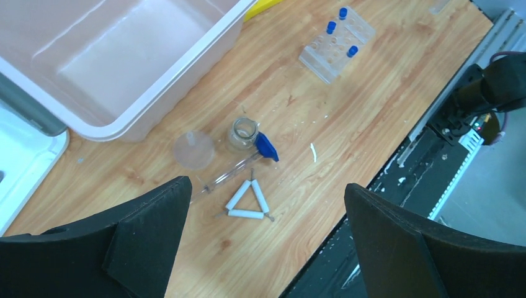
approach-axis distance from the fingertips to the blue cap @ column 267, row 147 (cm)	18.5
